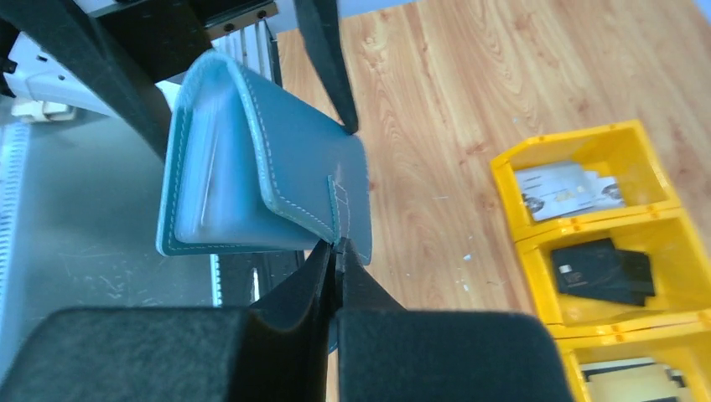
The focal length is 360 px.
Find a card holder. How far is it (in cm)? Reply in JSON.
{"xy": [265, 177], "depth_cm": 12.4}
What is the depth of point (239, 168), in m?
0.130
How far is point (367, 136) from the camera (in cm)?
58.1
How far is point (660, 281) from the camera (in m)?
0.453
